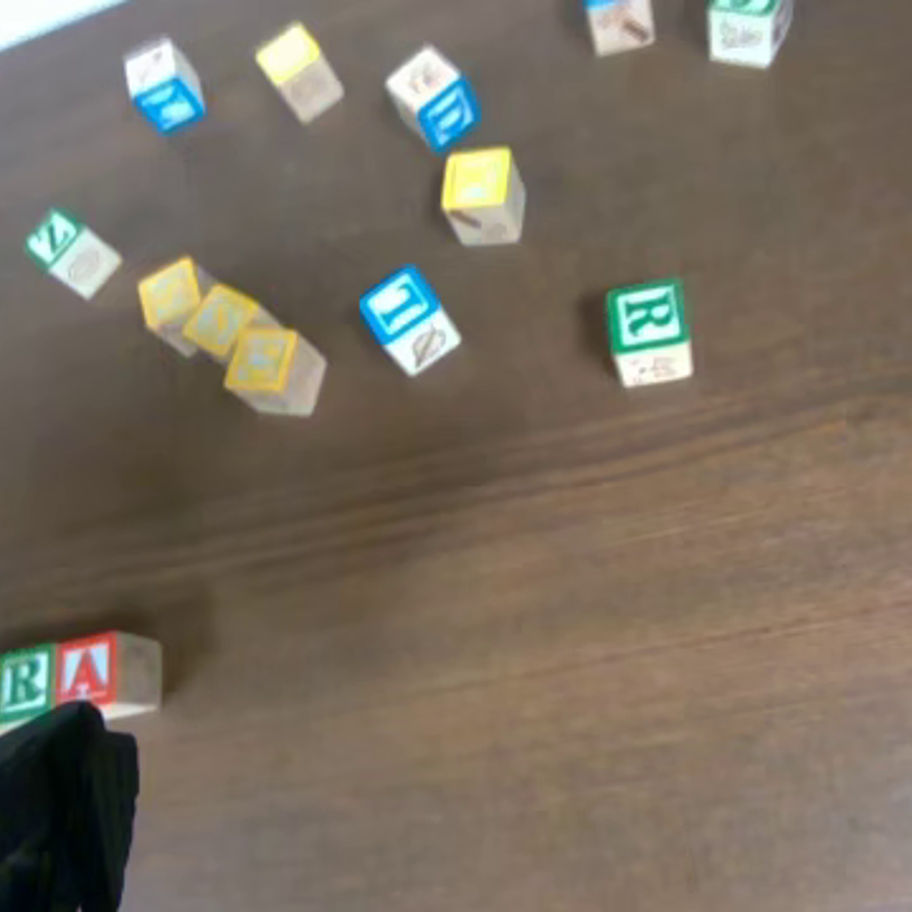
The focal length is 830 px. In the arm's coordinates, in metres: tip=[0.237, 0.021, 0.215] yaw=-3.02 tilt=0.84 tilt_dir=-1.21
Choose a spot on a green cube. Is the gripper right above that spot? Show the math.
Green cube: pixel (19, 697)
Where the gripper would land: (674, 771)
Gap right in the picture ≈ -0.270 m
Gap up in the picture ≈ 0.026 m
Picture right, in the arm's axes = (cos(yaw), sin(yaw)) = (cos(-3.02), sin(-3.02)) = (-0.993, -0.121)
Picture up, in the arm's axes = (-sin(yaw), cos(yaw)) = (0.121, -0.993)
Move = gap right · picture right + gap up · picture up = -0.270 · (-0.993, -0.121) + 0.026 · (0.121, -0.993) = (0.271, 0.007) m
Goal = tip + move = (0.237, 0.021) + (0.271, 0.007) = (0.508, 0.028) m
Distance to move = √(0.271² + 0.007²) = 0.271 m
Lined up (within 0.02 m)? 0.271 ≥ 0.02, so no
